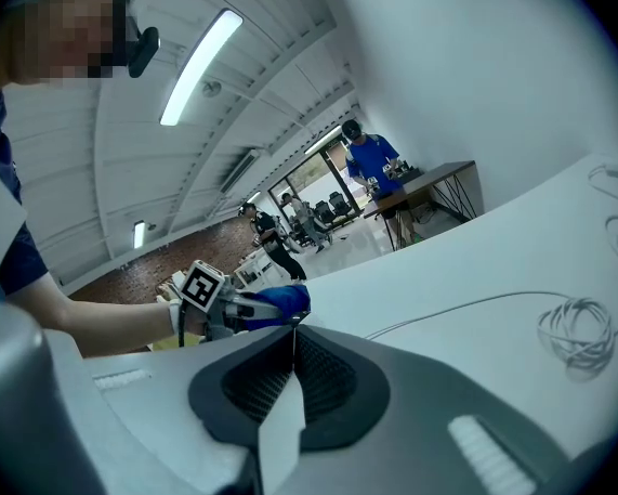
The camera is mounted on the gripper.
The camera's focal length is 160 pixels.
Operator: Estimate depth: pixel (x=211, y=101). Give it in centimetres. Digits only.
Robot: 139.9
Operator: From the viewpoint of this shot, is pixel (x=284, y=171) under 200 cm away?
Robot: Nope.
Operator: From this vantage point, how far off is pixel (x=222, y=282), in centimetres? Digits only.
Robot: 24.3
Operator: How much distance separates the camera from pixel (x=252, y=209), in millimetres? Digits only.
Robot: 2229
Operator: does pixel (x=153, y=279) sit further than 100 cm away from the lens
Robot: Yep.
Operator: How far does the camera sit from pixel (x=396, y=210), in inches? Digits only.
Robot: 65.3
